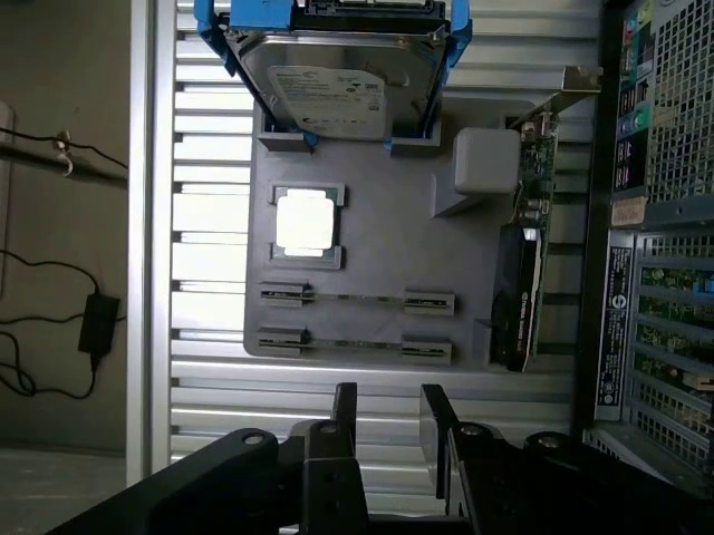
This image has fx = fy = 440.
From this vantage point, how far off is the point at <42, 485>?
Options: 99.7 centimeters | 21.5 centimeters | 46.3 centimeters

99.7 centimeters

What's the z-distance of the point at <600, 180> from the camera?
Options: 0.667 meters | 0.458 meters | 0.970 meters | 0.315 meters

0.315 meters

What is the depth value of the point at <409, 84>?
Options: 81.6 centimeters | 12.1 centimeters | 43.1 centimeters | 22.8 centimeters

22.8 centimeters

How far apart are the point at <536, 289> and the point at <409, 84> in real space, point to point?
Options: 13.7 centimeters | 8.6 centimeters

13.7 centimeters

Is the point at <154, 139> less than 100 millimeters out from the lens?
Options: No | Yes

No

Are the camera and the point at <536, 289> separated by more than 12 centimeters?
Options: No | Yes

Yes

